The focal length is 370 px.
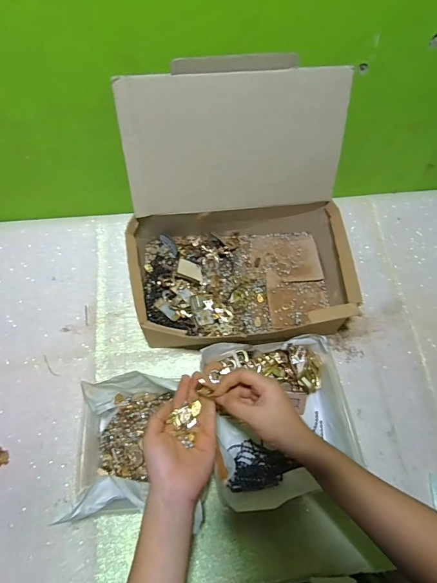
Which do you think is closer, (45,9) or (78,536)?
(45,9)

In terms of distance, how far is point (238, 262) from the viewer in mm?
657

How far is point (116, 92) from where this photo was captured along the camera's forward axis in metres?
0.470

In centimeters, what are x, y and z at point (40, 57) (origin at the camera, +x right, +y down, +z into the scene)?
(-20.7, -27.3, 43.0)

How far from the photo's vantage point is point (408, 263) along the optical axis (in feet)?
2.219

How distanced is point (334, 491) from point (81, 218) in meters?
0.602

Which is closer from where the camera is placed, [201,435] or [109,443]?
[201,435]

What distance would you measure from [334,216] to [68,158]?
428 millimetres

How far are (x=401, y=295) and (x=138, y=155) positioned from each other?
49.4 centimetres

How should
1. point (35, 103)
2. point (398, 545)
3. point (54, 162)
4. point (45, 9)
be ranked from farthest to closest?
point (54, 162)
point (35, 103)
point (45, 9)
point (398, 545)

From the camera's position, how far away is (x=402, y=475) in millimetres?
534

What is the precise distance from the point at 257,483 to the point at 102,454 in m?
0.220

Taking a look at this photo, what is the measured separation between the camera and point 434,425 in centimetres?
56.0

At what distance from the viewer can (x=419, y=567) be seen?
339 mm

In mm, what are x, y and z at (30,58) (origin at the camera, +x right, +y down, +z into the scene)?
(-219, -272, 431)

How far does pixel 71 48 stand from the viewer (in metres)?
0.428

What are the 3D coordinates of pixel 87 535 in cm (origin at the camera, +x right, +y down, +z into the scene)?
(-17.5, 32.7, 49.5)

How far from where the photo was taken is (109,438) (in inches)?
20.46

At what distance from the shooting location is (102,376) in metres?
0.582

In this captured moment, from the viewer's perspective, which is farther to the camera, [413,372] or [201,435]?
[413,372]

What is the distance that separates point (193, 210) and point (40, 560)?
52.8 cm

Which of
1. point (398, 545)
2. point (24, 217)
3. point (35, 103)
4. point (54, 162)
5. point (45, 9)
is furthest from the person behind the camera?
point (24, 217)

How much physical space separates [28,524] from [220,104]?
62.9 centimetres
